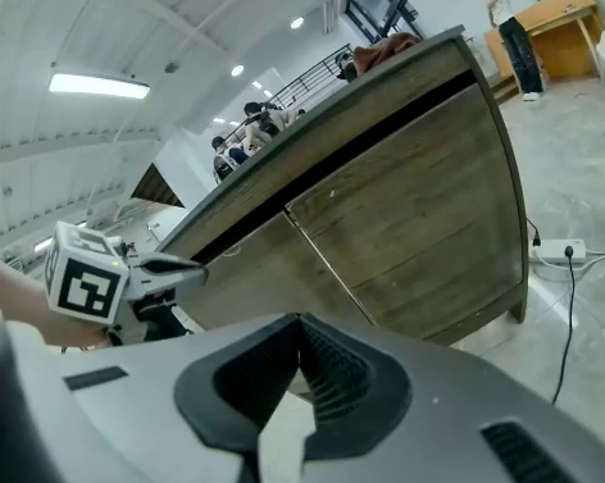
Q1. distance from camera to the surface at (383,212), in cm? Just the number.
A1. 28.2

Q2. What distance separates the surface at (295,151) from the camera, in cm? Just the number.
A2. 25.0

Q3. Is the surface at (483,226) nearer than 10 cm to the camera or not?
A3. no

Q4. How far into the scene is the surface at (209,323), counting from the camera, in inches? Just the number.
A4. 17.8

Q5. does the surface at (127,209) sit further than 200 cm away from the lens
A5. yes

